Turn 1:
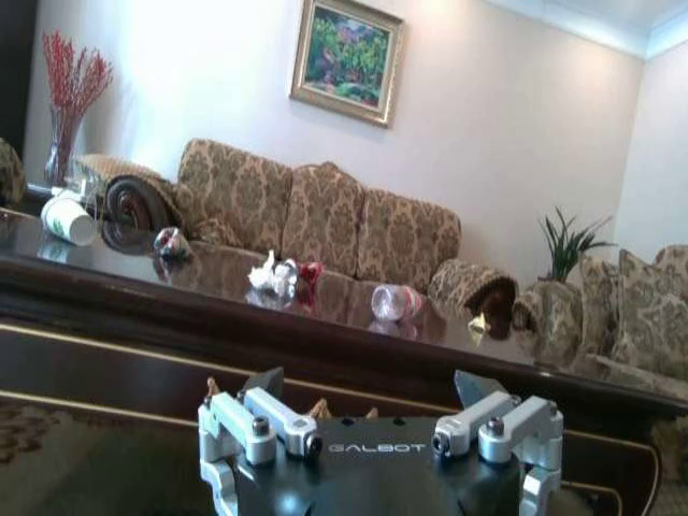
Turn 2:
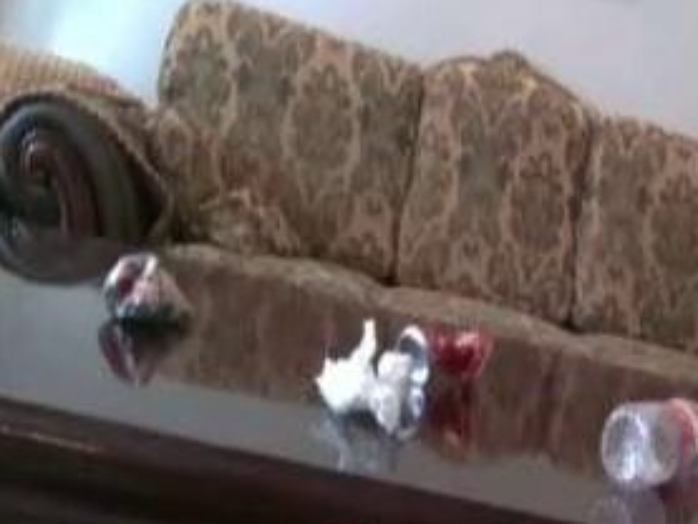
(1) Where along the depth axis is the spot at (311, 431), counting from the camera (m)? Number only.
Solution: 0.75
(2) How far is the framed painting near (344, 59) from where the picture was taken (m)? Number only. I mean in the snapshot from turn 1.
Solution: 2.74
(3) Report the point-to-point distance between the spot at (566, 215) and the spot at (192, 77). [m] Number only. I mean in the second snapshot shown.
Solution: 1.13
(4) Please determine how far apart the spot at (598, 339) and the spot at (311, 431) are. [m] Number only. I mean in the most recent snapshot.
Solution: 1.58
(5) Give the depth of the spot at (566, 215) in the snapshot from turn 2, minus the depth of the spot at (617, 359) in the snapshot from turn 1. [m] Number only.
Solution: 0.89
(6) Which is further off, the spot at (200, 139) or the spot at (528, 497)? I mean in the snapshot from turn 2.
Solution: spot at (200, 139)
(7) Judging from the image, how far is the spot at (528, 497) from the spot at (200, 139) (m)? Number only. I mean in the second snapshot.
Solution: 1.59
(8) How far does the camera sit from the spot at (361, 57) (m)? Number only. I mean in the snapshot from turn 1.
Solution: 2.76
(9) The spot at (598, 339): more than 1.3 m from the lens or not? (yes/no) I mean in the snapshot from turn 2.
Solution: yes
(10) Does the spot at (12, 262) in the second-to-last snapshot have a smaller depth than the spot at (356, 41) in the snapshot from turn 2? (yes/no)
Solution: yes
